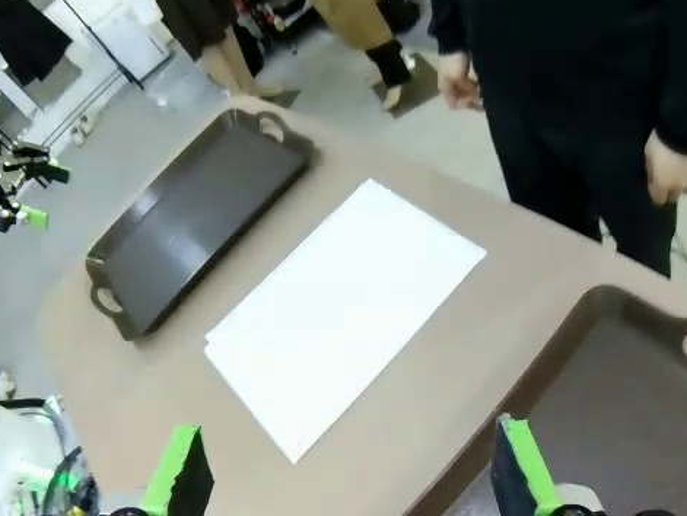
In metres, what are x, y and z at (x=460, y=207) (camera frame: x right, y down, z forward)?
(0.136, -0.059, 0.604)

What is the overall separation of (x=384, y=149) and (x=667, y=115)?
1.238 ft

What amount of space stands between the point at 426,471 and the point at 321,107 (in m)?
2.225

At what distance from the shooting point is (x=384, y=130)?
2156mm

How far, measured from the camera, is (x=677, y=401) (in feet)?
1.235

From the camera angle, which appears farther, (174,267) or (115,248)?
(115,248)

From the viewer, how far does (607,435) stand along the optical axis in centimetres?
39.1

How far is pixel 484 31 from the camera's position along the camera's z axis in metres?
0.599

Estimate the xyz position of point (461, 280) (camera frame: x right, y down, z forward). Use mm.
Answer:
(124, 23, 546)

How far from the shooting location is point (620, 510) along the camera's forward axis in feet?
1.145

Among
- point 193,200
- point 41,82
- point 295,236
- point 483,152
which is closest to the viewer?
point 295,236

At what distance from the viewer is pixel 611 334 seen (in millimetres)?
438

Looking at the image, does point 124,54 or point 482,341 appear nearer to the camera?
point 482,341

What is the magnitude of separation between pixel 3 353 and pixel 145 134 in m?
1.741

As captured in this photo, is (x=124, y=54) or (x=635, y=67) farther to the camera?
(x=124, y=54)

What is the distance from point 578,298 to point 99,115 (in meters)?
4.564

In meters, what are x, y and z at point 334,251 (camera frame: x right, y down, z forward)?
(-0.011, -0.008, 0.649)

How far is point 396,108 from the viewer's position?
86.78 inches

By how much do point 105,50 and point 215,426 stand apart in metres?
4.233

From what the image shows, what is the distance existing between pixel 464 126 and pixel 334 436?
5.480ft

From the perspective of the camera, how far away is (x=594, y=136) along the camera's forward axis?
1.979 feet

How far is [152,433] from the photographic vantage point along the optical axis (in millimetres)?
616

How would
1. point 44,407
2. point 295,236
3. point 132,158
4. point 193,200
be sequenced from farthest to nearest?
point 132,158, point 44,407, point 193,200, point 295,236
